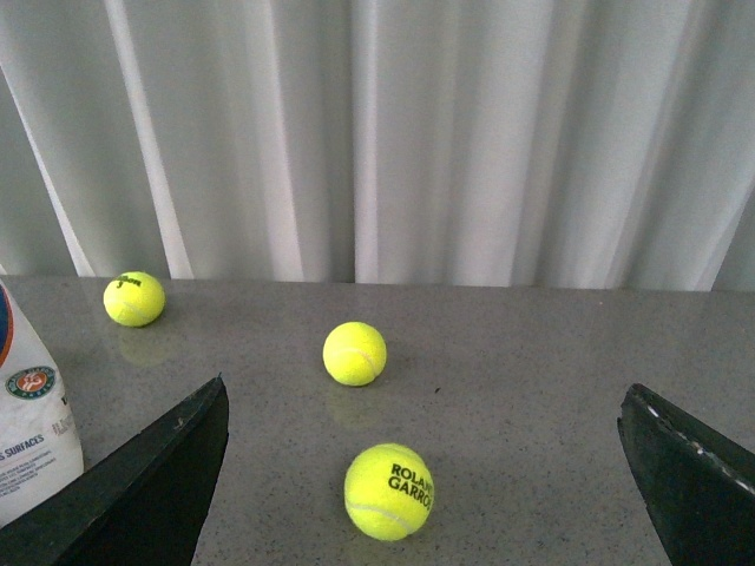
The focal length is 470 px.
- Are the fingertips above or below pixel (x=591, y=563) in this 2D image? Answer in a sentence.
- In the 2D image, the fingertips are above pixel (x=591, y=563).
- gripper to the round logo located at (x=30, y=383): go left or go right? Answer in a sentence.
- Horizontally, the round logo located at (x=30, y=383) is offset from the gripper to the left.
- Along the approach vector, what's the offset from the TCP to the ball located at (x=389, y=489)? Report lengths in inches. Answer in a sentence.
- To be level with the ball located at (x=389, y=489), the gripper must still advance 5.5 in.
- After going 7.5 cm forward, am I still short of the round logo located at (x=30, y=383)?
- yes
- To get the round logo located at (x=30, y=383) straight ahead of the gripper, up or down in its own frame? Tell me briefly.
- You'd move down.
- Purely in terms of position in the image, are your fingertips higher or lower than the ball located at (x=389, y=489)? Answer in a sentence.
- The fingertips are higher in the image.
